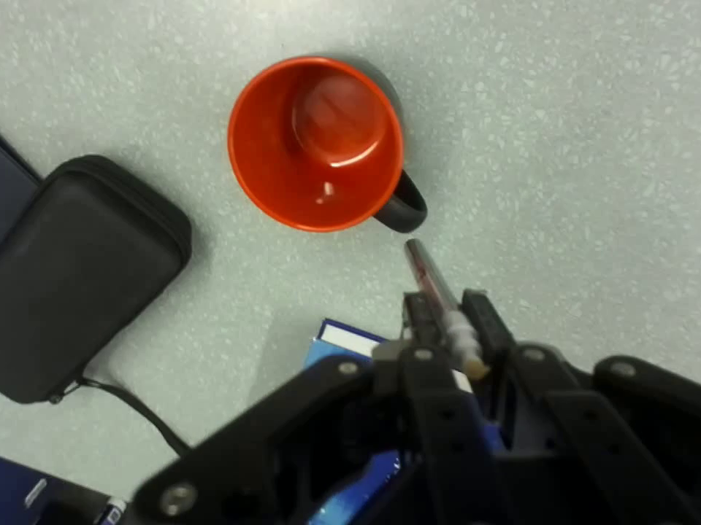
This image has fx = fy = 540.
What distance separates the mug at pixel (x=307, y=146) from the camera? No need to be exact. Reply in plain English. The depth of the mug at pixel (x=307, y=146) is 339 mm.
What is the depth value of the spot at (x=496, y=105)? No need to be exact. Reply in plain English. From the look of it, the spot at (x=496, y=105) is 321 mm from the camera.
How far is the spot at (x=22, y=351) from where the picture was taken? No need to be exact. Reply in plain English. The spot at (x=22, y=351) lies at roughly 416 mm from the camera.
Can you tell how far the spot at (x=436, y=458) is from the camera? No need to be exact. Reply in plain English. The spot at (x=436, y=458) is at a depth of 86 mm.
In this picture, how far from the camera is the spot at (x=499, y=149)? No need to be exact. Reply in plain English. The range from the camera to the spot at (x=499, y=149) is 332 mm.
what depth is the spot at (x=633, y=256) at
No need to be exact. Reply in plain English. From where the picture was taken, the spot at (x=633, y=256) is about 351 mm away.
